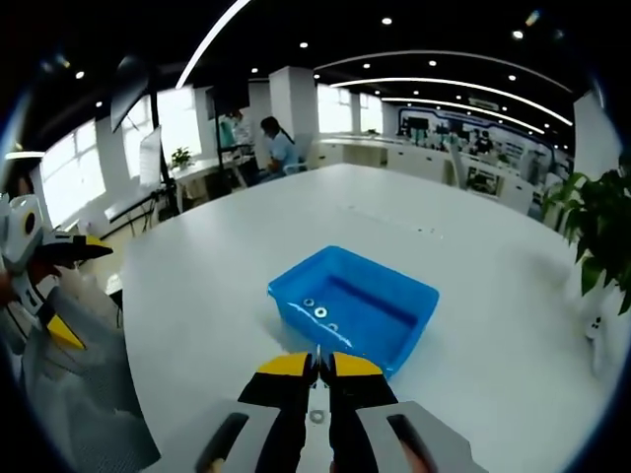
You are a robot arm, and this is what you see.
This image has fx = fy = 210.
Under 0.3 m from the camera, the spot at pixel (459, 384)? Yes or no?

Yes

How far does the camera sit from the spot at pixel (348, 166), in meters?

1.093 m

What's the range from the camera to the spot at pixel (448, 315), in meters?

0.238 m

Let me know whether the spot at pixel (291, 194) is farther from the camera than 0.9 m. Yes or no?

No

